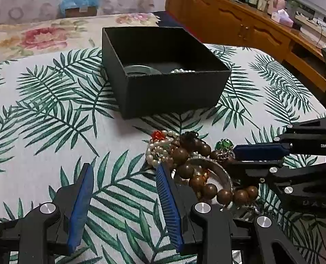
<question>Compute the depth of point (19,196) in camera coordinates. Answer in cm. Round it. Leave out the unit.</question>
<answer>14</answer>
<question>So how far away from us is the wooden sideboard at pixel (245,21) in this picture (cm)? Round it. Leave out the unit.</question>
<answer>131</answer>
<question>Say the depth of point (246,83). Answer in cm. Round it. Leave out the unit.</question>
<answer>33</answer>
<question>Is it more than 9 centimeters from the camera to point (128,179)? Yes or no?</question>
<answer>Yes</answer>
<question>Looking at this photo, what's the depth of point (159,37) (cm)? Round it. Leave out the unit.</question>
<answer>29</answer>
